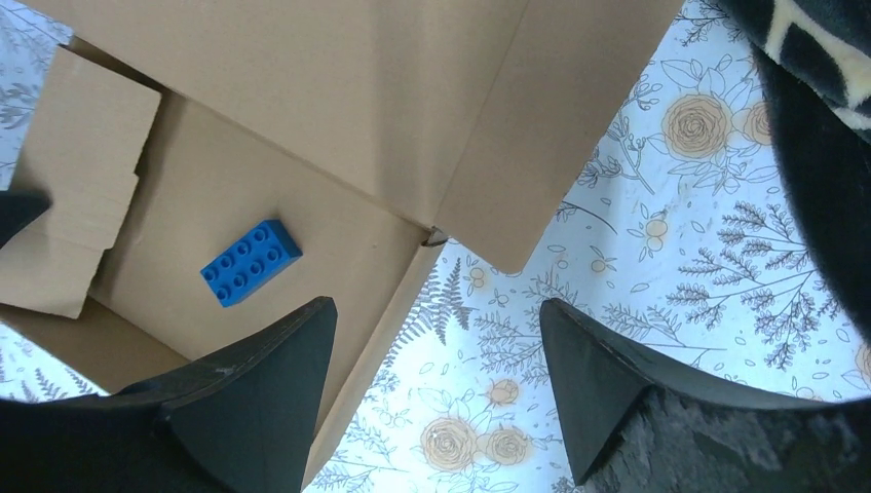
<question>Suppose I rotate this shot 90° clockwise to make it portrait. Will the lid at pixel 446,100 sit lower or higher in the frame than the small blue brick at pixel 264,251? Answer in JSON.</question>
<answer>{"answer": "lower"}</answer>
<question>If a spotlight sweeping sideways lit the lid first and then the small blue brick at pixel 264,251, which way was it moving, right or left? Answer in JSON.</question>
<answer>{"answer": "left"}</answer>
